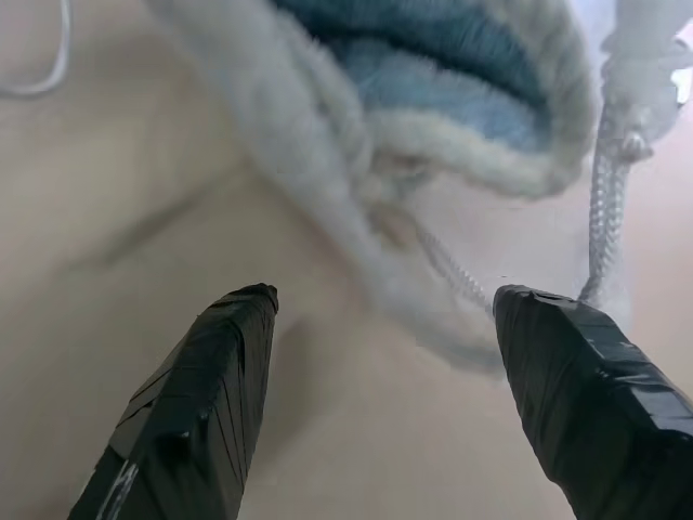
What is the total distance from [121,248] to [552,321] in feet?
0.382

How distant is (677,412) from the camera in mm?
56

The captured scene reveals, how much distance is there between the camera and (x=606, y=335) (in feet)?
0.222

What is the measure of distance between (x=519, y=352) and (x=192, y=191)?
0.105m

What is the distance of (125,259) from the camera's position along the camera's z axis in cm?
12.7

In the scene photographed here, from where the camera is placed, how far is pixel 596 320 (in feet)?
0.235

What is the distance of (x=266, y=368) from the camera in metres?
0.094

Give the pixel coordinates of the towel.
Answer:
(432, 76)

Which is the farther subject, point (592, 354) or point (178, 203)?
point (178, 203)

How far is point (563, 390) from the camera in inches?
2.72

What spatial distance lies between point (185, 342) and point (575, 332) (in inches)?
2.56

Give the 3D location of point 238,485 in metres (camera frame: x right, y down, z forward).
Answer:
(-0.017, 0.037, 0.072)

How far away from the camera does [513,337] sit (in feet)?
0.296

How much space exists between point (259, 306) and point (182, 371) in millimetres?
24

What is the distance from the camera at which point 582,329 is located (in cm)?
6.9

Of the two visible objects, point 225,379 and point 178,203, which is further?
point 178,203

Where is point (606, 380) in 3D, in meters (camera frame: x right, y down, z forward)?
(0.038, 0.017, 0.061)
